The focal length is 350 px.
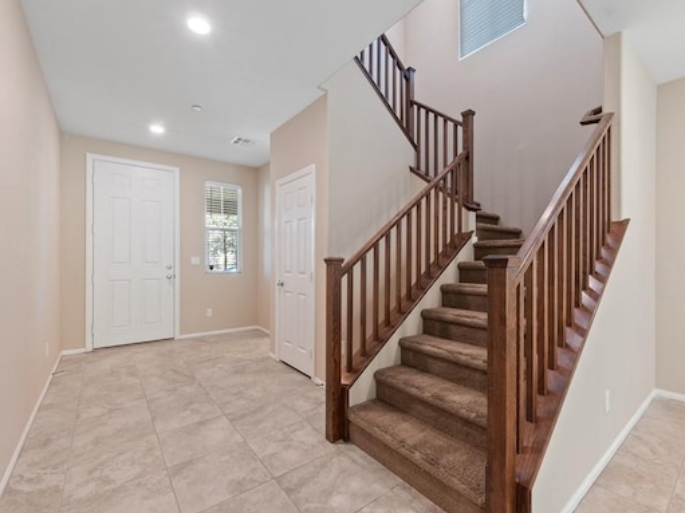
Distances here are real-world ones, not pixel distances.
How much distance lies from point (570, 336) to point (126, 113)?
14.5ft

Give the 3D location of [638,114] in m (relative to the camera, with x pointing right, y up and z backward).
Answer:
(2.18, 1.04, -2.57)

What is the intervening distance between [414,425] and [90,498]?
171 cm

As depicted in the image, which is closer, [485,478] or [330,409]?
[485,478]

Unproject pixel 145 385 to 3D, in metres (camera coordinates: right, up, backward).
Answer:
(-1.83, -1.20, -3.25)

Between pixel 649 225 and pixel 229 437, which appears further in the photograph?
pixel 649 225

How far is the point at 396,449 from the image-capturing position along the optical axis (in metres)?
1.85

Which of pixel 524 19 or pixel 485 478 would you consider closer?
pixel 485 478

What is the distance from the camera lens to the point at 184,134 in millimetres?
4407

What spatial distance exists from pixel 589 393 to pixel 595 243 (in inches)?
34.8

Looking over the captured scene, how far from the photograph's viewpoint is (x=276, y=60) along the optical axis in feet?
9.40

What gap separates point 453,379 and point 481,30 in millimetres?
4462

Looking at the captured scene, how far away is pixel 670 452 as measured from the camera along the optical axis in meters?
2.06

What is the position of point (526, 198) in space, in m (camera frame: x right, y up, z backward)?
(2.09, 0.65, -3.97)

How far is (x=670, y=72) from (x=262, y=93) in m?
3.40

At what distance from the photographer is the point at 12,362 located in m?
2.03

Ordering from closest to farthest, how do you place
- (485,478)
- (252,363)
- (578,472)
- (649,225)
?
(485,478) → (578,472) → (649,225) → (252,363)

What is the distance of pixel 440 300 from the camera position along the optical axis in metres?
2.95

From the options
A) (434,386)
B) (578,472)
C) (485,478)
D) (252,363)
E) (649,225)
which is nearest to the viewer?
(485,478)

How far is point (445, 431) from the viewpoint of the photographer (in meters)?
1.93

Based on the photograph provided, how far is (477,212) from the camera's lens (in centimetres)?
375

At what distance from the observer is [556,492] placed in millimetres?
1513

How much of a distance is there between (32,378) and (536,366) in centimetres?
332
